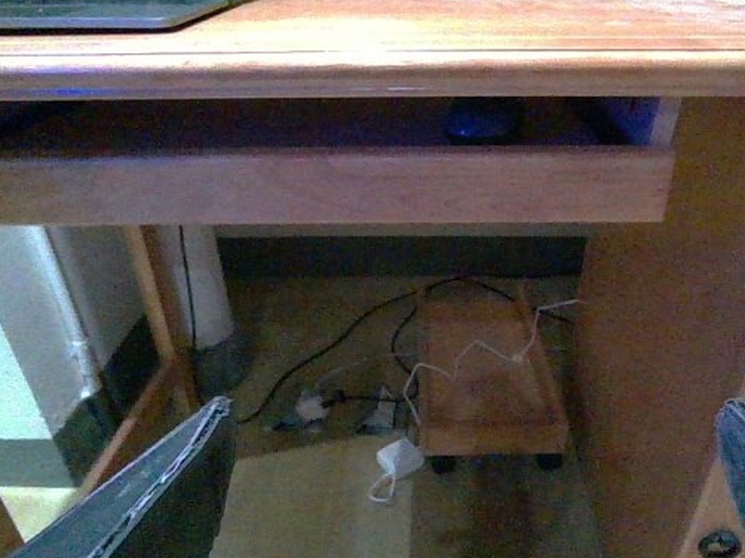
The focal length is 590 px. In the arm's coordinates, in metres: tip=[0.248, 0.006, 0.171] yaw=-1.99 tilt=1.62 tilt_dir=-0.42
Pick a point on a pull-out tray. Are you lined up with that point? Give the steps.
Pull-out tray: pixel (306, 186)
Spot straight below the gripper: (469, 421)
Offset right in the picture ≈ -0.085 m
Offset up in the picture ≈ 0.284 m
Picture right, in the arm's axes = (cos(yaw), sin(yaw)) = (cos(-1.99), sin(-1.99)) = (-0.407, -0.913)
Picture up, in the arm's axes = (-sin(yaw), cos(yaw)) = (0.913, -0.407)
Move = offset right × picture right + offset up × picture up = -0.085 × (-0.407, -0.913) + 0.284 × (0.913, -0.407) = (0.294, -0.038) m
Goal = tip + move = (0.248, 0.006) + (0.294, -0.038) = (0.542, -0.032) m
Distance to move = √(0.294² + (-0.038)²) = 0.296 m
Lined up (within 0.02 m)? 0.296 ≥ 0.02, so no
